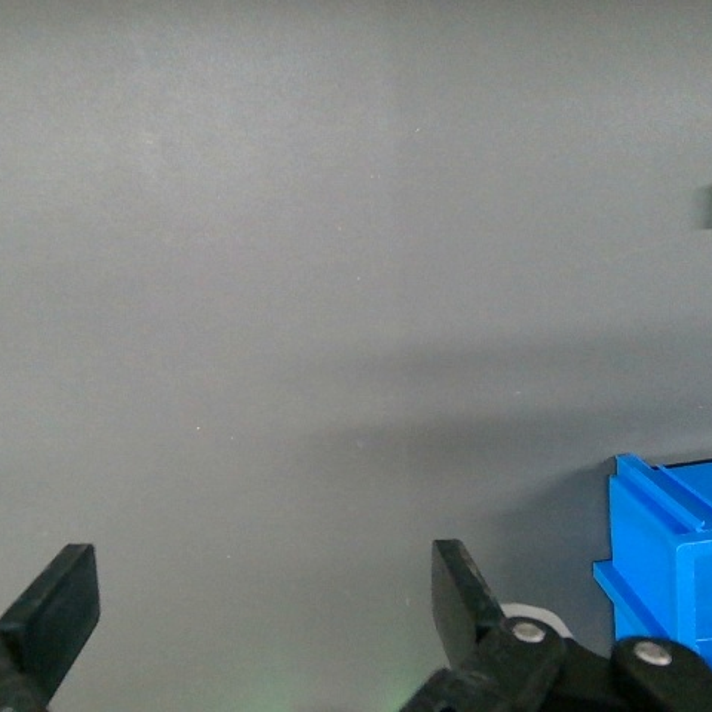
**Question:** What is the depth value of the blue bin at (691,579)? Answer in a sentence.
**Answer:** The z-distance from the camera to the blue bin at (691,579) is 43.5 centimeters.

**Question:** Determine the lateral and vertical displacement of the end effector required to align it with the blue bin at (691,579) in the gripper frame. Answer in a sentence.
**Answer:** Getting the TCP in line with the blue bin at (691,579) takes 30.7 centimeters to the right and 12.7 centimeters down.

